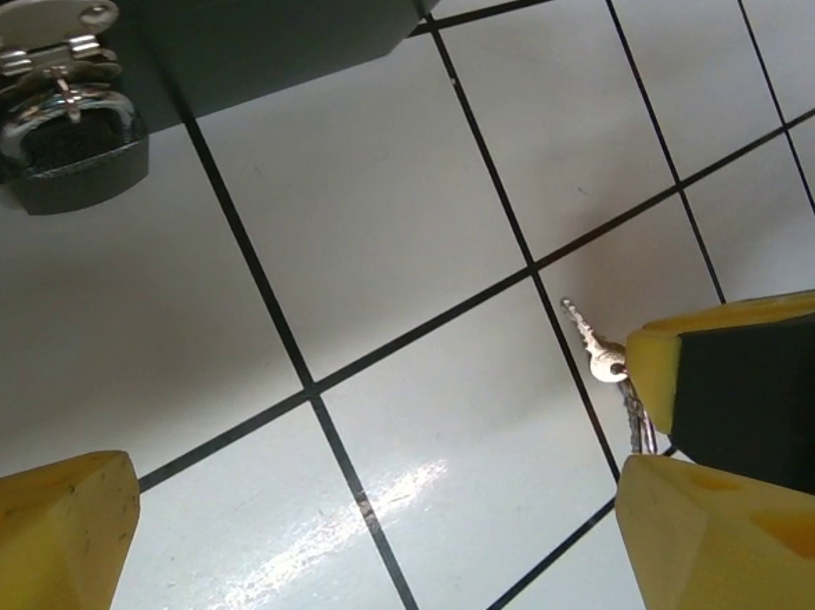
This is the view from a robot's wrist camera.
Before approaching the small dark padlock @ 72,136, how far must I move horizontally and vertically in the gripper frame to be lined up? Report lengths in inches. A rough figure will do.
left: 3 inches / up: 2 inches
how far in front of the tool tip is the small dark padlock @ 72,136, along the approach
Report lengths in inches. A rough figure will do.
about 2 inches
